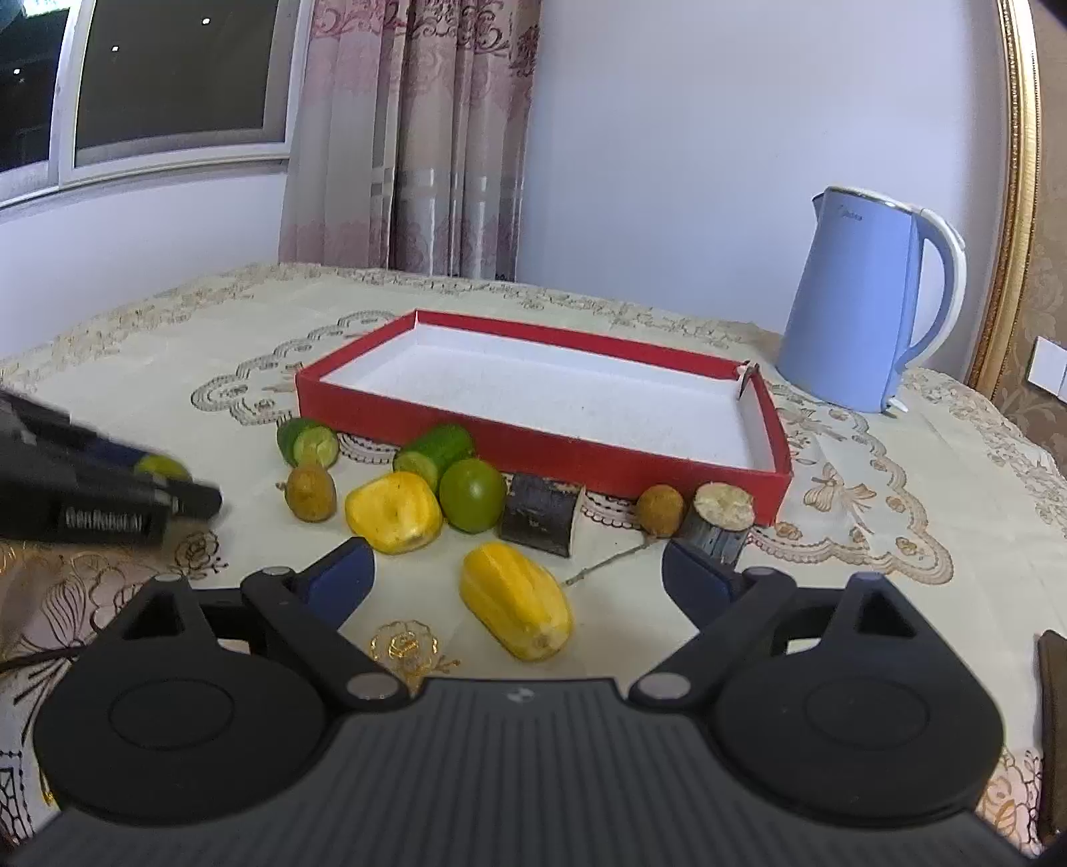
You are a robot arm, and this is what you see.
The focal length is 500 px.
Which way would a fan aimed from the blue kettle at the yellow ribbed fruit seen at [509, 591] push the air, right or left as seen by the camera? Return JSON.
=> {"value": "left"}
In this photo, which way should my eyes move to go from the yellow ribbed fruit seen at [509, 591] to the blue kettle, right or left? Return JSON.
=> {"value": "right"}
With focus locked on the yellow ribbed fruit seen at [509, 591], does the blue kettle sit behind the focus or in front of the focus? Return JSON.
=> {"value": "behind the focus"}
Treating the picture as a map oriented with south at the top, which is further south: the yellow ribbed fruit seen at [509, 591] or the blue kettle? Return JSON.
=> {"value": "the blue kettle"}
